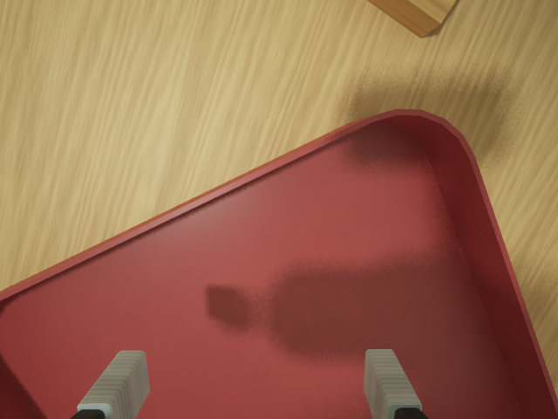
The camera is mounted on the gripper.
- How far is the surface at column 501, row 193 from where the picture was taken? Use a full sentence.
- The surface at column 501, row 193 is at a depth of 6.6 inches.
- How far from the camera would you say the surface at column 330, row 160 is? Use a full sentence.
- The camera sees the surface at column 330, row 160 at a depth of 6.3 inches.
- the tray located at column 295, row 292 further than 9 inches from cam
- no
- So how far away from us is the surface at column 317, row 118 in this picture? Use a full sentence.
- The surface at column 317, row 118 sits 6.3 inches from the camera.
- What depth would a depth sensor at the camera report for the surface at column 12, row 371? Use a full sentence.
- The z-distance from the camera to the surface at column 12, row 371 is 7.2 inches.
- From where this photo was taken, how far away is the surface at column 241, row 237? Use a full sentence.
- The depth of the surface at column 241, row 237 is 6.6 inches.
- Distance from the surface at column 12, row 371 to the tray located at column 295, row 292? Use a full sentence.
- The straight-line distance between the tray located at column 295, row 292 and the surface at column 12, row 371 is 6.8 inches.
